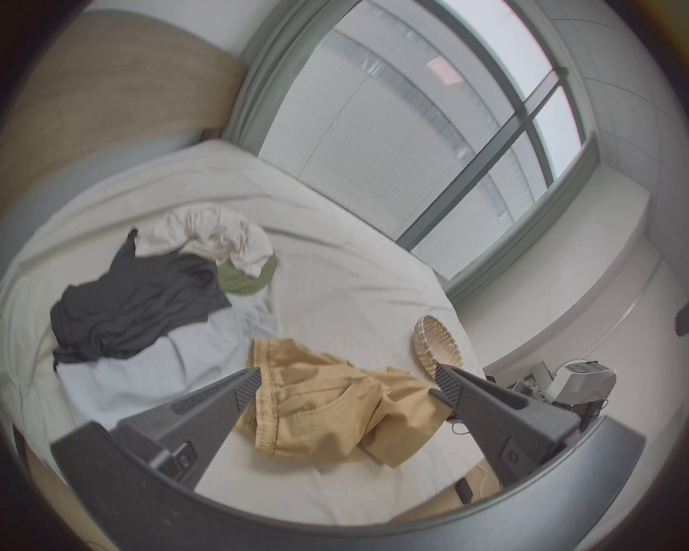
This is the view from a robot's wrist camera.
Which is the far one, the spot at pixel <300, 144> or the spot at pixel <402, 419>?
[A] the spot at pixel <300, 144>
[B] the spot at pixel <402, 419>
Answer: [A]
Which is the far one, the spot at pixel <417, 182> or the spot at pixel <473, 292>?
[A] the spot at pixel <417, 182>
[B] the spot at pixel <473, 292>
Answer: [B]
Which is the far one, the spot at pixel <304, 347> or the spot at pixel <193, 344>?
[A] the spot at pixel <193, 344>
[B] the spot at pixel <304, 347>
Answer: [B]
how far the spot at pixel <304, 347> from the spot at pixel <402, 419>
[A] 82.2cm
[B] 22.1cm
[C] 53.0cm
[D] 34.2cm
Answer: [B]
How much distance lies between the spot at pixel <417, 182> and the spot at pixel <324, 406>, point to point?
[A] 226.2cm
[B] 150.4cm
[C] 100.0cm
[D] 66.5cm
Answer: [B]
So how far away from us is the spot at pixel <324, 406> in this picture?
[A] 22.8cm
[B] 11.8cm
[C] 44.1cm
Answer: [A]
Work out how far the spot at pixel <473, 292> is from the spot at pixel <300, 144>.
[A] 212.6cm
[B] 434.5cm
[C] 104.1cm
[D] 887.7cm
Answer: [A]
